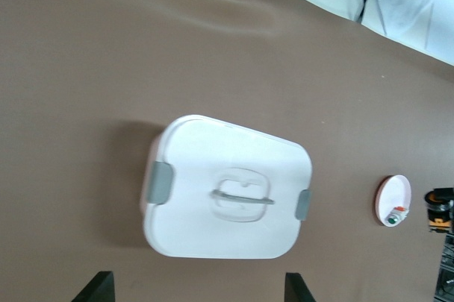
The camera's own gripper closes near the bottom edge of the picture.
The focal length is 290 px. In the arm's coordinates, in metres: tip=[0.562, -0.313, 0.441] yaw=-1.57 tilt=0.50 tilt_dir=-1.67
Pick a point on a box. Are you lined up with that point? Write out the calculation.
Box: at (226, 191)
Going straight down, the gripper lands at: (101, 186)
Gap right in the image ≈ 0.188 m
Gap up in the image ≈ -0.006 m
Image right, in the arm's axes = (cos(yaw), sin(yaw)) = (cos(-1.57), sin(-1.57)) = (0.001, -1.000)
Image up, in the arm's axes = (-sin(yaw), cos(yaw)) = (1.000, 0.001)
Move = gap right · image right + gap up · image up = 0.188 · (0.001, -1.000) + (-0.006) · (1.000, 0.001) = (-0.006, -0.188) m
New position = tip + move = (0.562, -0.313) + (-0.006, -0.188) = (0.556, -0.501) m
Distance to move = √((-0.006)² + (-0.188)²) = 0.188 m
Lined up (within 0.02 m)? 0.188 ≥ 0.02, so no
